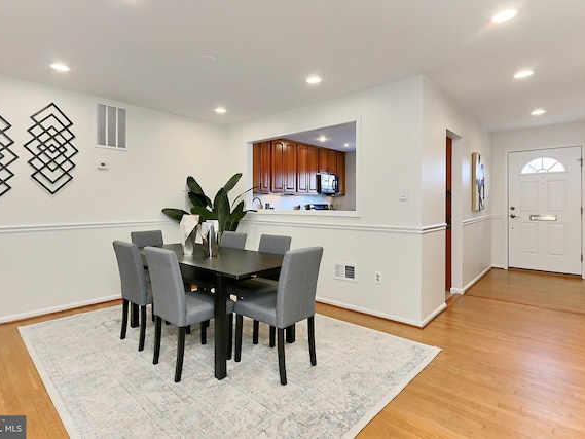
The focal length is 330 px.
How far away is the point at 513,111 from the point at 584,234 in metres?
2.55

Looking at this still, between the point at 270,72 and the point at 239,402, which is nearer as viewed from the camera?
the point at 239,402

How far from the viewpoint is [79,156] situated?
149 inches

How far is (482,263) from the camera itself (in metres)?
5.65

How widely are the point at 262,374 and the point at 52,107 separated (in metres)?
3.58

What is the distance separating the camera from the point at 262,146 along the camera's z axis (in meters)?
5.62

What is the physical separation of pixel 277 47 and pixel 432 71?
154 cm

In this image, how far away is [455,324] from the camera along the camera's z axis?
11.2 ft

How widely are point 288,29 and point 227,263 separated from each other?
5.91 feet

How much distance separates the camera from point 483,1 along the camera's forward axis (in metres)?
2.10

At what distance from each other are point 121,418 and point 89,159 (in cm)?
310

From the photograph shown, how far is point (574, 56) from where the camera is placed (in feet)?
9.49

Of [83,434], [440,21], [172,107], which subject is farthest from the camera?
[172,107]

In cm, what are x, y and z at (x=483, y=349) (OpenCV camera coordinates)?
(162, 110, 285)

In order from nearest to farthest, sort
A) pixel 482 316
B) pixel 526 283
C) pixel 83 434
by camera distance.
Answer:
pixel 83 434, pixel 482 316, pixel 526 283

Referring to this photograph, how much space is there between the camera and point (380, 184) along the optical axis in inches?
143

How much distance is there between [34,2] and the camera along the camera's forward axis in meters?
2.07

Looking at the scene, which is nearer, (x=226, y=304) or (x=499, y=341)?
(x=226, y=304)

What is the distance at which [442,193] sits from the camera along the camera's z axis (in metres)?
3.84

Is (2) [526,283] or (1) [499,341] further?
(2) [526,283]

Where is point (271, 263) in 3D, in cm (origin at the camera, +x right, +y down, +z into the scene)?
(-16, 34, 255)

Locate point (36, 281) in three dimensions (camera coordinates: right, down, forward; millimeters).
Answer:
(-2772, 667, 3503)

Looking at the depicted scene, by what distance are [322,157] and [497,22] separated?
15.9 feet
